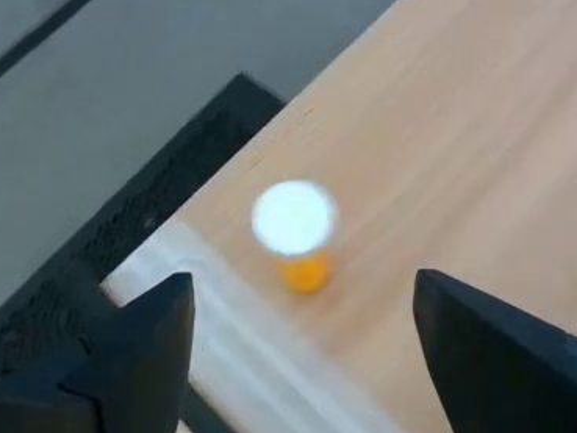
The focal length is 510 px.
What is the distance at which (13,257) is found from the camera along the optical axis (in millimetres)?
1338

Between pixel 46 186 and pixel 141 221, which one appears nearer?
pixel 141 221

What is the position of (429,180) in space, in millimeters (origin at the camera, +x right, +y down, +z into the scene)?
(64, -17, 236)

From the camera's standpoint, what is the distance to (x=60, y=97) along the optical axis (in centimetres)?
153.5

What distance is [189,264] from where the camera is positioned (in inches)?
9.07

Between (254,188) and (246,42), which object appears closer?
(254,188)

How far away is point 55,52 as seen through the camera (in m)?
1.610

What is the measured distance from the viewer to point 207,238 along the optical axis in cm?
23.5

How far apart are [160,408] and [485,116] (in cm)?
21.5

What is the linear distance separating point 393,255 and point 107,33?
1655 millimetres

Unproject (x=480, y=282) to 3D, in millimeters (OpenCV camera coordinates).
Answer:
(80, 27, 216)

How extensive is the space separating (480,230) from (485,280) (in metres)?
0.022

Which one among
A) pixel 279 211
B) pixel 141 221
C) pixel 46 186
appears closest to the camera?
pixel 279 211

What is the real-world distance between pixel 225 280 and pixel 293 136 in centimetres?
7.9

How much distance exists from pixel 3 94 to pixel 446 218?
1.707m

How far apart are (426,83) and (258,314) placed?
140mm

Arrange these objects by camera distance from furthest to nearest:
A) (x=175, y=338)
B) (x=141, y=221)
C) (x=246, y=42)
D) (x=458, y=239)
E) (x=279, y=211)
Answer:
(x=246, y=42) → (x=141, y=221) → (x=458, y=239) → (x=279, y=211) → (x=175, y=338)

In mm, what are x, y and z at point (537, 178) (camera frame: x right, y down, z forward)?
(110, -17, 231)

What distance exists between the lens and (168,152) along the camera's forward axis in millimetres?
752

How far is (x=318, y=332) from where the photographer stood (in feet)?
0.702

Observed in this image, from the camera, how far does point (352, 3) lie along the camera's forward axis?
1.563 metres

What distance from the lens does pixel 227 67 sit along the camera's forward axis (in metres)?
1.519

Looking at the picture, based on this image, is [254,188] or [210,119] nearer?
[254,188]
